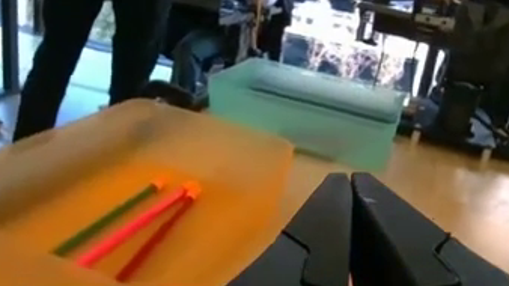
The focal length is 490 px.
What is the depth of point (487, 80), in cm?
72.6
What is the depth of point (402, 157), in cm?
68.4
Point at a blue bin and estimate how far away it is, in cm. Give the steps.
Position in the image: (338, 118)
Opposite edges: (210, 88), (394, 134)
Span in the image = √((394 − 210)² + (134 − 88)²) = 190 px
Physical span ≈ 24.7 cm
Depth = focal length × physical span / span in the image = 490 × 24.7 / 190 = 63.7 cm
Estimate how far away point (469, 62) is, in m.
0.725
